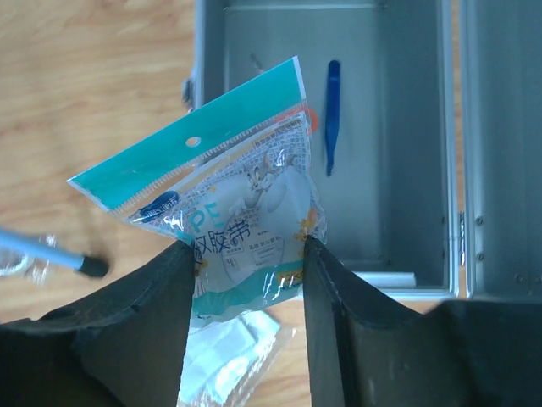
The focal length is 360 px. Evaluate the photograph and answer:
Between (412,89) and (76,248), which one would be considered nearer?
(412,89)

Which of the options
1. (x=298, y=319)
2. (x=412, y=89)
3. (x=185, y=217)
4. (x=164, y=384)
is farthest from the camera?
(x=298, y=319)

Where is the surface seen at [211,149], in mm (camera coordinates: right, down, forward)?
(-19, -17, 114)

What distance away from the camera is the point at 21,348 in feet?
0.150

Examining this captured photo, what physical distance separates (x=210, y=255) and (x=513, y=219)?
7.35 inches

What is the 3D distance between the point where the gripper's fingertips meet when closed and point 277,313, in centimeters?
20.2

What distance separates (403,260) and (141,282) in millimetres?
242

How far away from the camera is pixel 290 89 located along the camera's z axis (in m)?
0.115

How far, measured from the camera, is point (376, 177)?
33.5cm

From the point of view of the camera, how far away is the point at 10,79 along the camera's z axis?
0.340 metres

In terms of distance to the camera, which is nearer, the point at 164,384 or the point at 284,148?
the point at 164,384

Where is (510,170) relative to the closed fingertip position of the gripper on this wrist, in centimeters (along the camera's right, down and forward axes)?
(15.3, -3.7, 6.9)

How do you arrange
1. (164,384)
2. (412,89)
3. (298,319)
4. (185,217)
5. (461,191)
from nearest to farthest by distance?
(164,384), (185,217), (461,191), (412,89), (298,319)

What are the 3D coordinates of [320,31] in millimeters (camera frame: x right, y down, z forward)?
(46, -161, 341)

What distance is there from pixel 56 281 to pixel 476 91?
37.1cm

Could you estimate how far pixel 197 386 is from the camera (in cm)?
31.7

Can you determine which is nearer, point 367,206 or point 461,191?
point 461,191

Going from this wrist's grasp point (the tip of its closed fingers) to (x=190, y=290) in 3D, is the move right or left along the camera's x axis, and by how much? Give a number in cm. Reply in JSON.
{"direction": "left", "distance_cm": 1.9}

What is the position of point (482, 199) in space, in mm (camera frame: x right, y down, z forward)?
(124, -2, 217)

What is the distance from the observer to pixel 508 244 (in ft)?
0.710

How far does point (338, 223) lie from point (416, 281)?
94mm

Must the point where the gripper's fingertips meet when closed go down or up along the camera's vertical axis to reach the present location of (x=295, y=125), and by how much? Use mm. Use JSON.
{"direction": "up", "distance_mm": 43}

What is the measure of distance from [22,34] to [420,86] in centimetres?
36.7

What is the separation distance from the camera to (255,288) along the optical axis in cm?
13.4

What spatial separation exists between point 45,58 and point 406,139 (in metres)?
0.341

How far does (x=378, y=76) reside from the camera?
1.113 ft

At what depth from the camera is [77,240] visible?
33.5 cm
